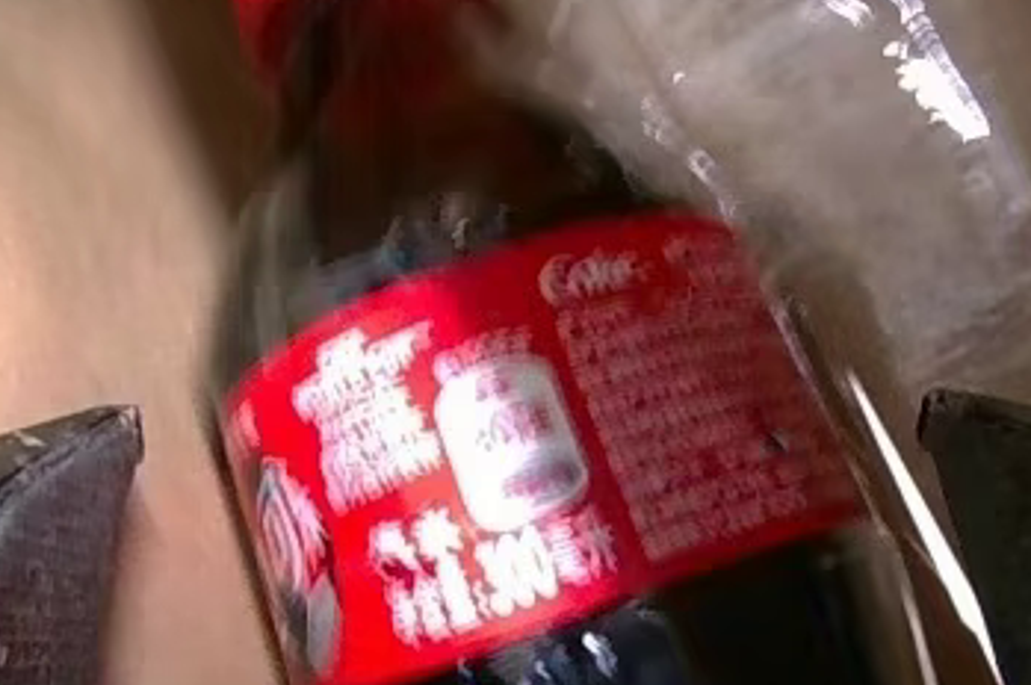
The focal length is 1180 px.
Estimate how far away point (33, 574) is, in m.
0.080
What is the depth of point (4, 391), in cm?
11.6
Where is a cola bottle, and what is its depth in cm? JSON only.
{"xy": [562, 538], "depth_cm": 9.5}
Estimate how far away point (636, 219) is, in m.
0.105
